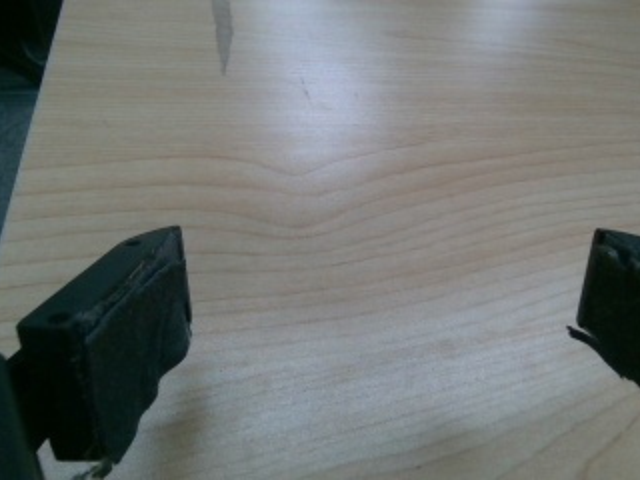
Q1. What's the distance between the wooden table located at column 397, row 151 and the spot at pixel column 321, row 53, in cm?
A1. They're about 7.6 centimetres apart.

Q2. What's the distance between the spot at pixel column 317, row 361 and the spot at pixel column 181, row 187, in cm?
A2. They're about 7.7 centimetres apart.

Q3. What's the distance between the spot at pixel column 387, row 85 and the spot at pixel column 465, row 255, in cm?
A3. They're about 10.1 centimetres apart.

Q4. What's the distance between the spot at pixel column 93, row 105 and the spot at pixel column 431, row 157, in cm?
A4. They're about 13.5 centimetres apart.

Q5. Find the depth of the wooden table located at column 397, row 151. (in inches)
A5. 7.0 inches from the camera.

